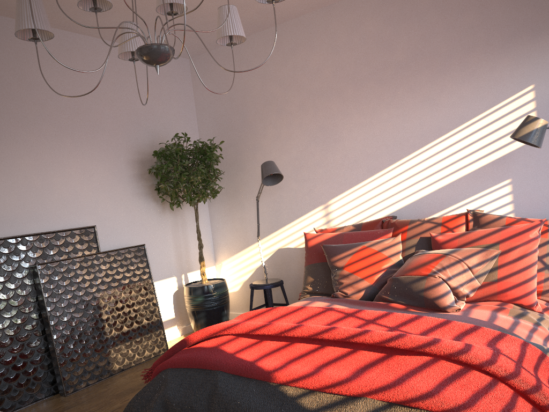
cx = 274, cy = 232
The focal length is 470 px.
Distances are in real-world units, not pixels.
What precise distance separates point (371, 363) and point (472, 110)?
2.40 metres

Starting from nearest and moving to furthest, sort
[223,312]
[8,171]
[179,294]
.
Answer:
[8,171]
[223,312]
[179,294]

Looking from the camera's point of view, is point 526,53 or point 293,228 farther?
point 293,228

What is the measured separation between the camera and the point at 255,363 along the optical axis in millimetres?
2282

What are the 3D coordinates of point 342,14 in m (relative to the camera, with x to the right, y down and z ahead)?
(0.59, -1.89, 4.11)

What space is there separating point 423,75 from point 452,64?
229 mm

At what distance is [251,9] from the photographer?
4063 mm

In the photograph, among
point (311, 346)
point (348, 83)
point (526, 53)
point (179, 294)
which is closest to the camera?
point (311, 346)

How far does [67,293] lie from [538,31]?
13.0 feet

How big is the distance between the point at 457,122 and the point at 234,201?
2.38m

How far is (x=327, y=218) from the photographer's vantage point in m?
4.45

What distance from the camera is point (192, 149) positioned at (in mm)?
4634

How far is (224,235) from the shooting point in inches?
206

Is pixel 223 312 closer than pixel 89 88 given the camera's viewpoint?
No

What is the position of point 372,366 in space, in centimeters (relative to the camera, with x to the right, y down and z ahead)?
(43, 58, 205)

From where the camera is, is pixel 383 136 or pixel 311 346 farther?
pixel 383 136

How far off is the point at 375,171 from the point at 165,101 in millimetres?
2301

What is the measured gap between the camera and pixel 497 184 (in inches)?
141

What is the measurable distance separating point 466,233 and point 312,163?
169 centimetres

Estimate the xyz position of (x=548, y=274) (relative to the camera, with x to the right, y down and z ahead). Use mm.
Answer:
(1731, 270, 2996)

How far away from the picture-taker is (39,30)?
2203 mm

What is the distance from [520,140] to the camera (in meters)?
3.05

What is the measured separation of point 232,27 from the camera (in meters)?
2.44
